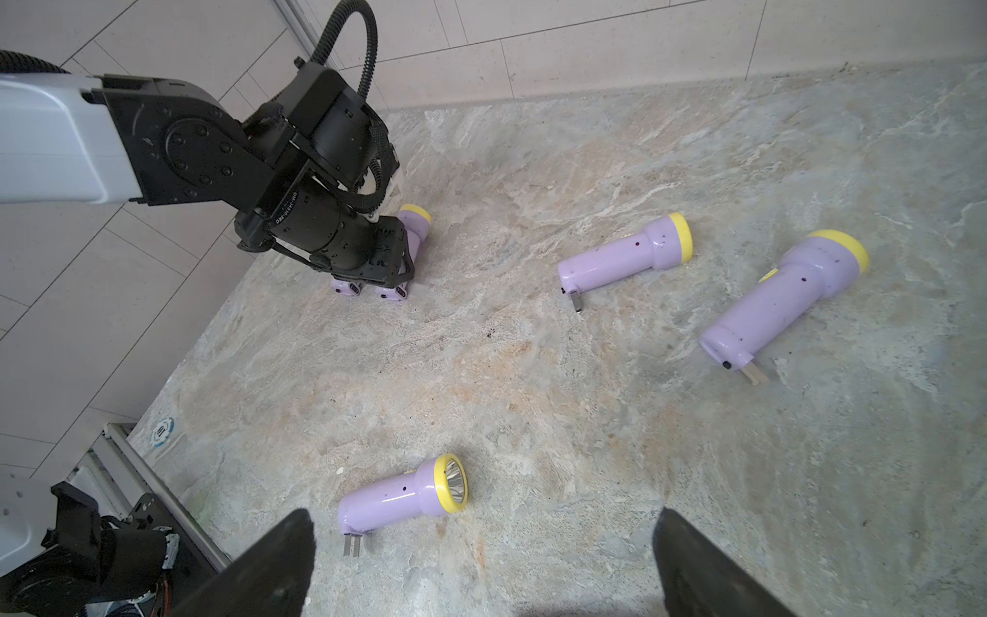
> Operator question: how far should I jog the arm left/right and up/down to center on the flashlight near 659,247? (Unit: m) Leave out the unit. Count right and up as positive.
[+0.168, +0.006]
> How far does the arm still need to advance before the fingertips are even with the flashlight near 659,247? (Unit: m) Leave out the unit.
0.259
